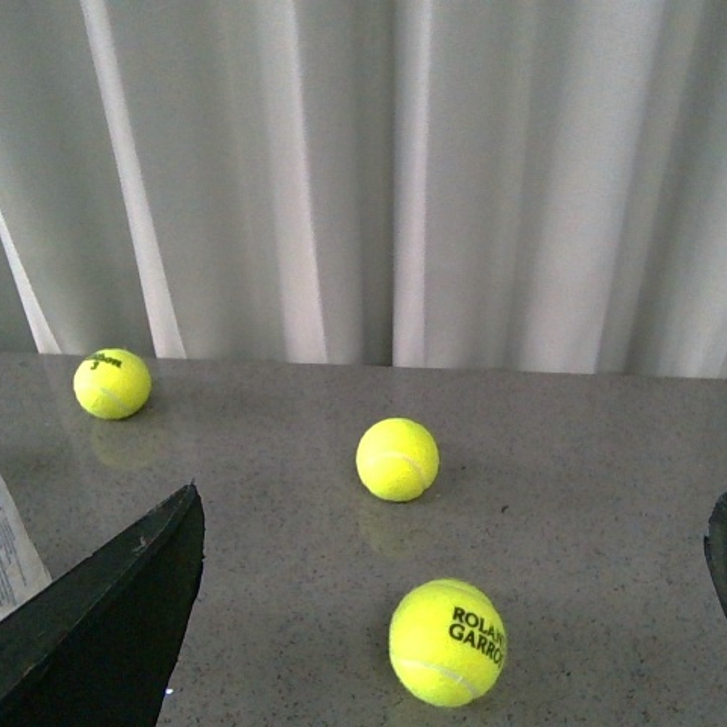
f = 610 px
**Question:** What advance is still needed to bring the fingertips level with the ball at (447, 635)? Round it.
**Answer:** 14 centimeters

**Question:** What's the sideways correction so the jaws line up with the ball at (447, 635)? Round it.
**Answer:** right 2 centimeters

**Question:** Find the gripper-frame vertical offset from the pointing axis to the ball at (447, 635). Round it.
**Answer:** down 22 centimeters

